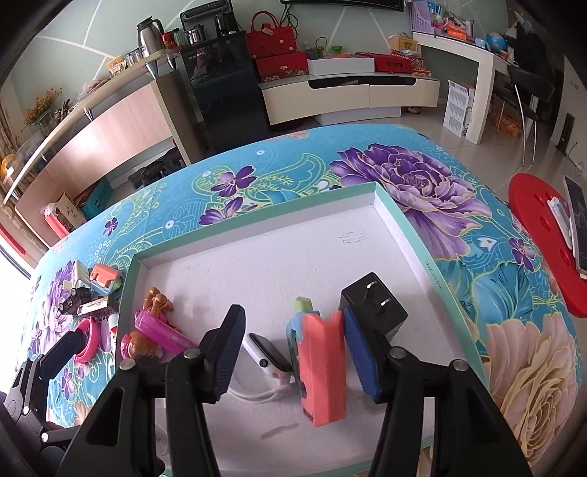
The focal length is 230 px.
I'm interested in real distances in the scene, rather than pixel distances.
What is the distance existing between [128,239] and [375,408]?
0.374m

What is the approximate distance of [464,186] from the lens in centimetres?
23.5

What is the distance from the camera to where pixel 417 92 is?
43.74 inches

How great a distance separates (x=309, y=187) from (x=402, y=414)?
0.854ft

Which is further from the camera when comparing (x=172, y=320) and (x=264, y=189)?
(x=264, y=189)

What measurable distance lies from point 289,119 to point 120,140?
43.17 inches

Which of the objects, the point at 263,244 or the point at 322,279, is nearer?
the point at 322,279

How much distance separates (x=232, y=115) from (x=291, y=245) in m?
1.125

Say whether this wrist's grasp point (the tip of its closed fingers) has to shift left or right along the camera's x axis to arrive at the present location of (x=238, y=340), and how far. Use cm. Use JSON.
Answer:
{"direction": "left", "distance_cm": 2.8}

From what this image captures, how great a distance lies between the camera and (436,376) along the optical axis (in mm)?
62

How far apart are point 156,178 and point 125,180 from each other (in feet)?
2.444

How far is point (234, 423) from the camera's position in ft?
0.443

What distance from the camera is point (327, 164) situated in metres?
0.293

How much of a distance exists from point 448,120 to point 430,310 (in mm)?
1748

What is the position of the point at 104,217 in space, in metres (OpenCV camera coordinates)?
(-0.379, -0.071, 0.333)

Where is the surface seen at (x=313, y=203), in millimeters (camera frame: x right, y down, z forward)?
(21, -50, 227)

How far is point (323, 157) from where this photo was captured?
304 mm

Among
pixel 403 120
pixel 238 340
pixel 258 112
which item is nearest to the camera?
pixel 238 340

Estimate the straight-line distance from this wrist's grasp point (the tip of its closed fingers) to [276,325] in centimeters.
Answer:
5.9

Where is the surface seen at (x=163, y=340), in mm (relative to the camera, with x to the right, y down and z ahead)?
(-108, 74, 157)

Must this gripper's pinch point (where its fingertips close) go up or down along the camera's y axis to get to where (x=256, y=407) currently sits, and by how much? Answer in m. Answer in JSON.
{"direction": "down", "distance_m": 0.083}

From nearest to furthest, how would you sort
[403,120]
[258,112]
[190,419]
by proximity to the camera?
[190,419] < [258,112] < [403,120]

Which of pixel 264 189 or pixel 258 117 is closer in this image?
pixel 264 189

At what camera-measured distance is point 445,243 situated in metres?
0.193

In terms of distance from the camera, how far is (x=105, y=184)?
50.05 inches

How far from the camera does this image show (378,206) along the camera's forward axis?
230mm

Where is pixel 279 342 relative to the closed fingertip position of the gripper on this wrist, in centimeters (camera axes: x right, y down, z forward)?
(-1.2, 3.6, 4.2)
